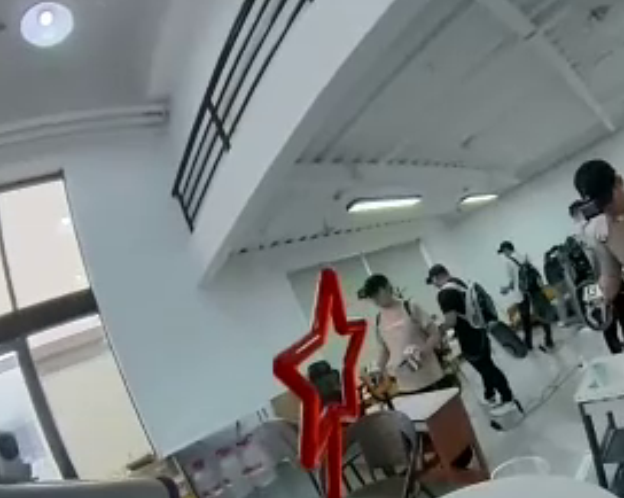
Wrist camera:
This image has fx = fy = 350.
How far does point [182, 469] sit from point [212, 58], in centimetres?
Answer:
Around 396.9 cm.
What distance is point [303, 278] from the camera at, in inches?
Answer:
193.6 in or so.
